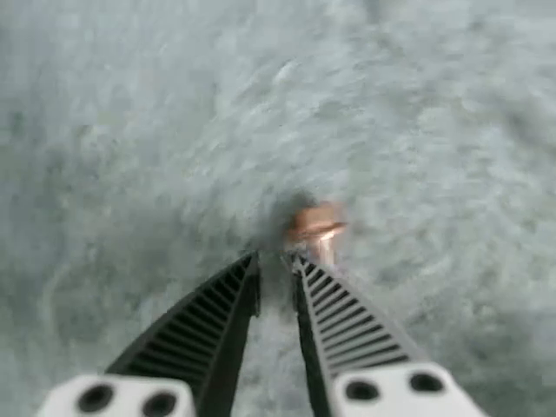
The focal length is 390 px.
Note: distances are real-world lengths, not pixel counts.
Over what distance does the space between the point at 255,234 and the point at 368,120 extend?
54 millimetres

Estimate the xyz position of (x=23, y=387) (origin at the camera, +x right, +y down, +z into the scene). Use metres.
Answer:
(-0.084, 0.059, 0.128)

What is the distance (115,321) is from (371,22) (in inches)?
5.16

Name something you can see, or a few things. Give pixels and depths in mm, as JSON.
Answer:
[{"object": "copper bolt", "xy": [314, 224], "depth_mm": 113}]

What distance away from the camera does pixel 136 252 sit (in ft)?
0.426

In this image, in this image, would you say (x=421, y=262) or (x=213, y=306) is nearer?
(x=213, y=306)

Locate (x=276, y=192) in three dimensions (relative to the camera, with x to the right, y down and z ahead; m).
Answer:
(-0.001, -0.006, 0.130)

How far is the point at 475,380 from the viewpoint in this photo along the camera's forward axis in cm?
12.8

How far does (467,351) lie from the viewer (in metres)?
0.128

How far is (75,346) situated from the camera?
129 millimetres

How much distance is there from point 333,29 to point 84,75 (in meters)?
0.085

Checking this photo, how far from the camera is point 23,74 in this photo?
0.437 ft

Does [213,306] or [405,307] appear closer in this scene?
[213,306]

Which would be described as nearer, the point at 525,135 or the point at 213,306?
the point at 213,306

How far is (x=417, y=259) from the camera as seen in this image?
12.9 cm

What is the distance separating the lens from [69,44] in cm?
13.4

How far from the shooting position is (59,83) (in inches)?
5.24
